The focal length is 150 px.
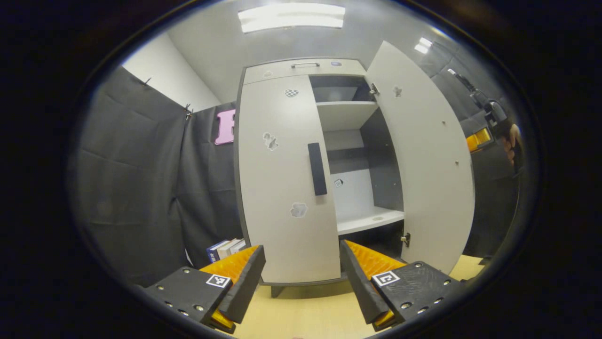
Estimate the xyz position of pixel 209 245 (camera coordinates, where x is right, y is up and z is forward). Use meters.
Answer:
(-0.658, -0.602, 0.823)

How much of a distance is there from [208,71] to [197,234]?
2.432 metres

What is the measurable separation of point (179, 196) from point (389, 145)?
4.210 feet

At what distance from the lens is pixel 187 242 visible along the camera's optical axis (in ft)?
2.457

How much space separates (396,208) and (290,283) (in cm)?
49.3

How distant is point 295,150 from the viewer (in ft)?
1.377

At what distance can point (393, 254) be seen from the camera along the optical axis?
0.422 meters

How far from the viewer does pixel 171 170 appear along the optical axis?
2.574 ft

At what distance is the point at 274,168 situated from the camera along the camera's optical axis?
1.363 ft

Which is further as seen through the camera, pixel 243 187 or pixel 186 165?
pixel 186 165

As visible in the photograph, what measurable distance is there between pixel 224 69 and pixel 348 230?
2.613 meters

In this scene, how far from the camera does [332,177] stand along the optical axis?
700mm

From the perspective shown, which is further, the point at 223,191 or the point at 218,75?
the point at 218,75

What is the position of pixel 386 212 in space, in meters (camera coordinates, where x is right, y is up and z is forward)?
(0.341, -0.180, 0.504)

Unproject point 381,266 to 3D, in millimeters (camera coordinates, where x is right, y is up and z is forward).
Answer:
(61, -81, 79)

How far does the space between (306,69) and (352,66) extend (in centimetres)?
21.0

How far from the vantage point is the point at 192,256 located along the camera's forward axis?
0.732 meters

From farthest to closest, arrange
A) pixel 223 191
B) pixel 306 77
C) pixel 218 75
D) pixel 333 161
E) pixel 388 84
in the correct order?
pixel 218 75 > pixel 223 191 > pixel 333 161 > pixel 306 77 > pixel 388 84

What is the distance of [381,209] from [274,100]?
649 mm

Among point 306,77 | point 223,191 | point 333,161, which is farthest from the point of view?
point 223,191

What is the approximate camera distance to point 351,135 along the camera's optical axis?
0.716 metres

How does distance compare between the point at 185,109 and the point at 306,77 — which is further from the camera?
the point at 185,109

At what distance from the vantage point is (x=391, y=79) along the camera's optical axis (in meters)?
0.320
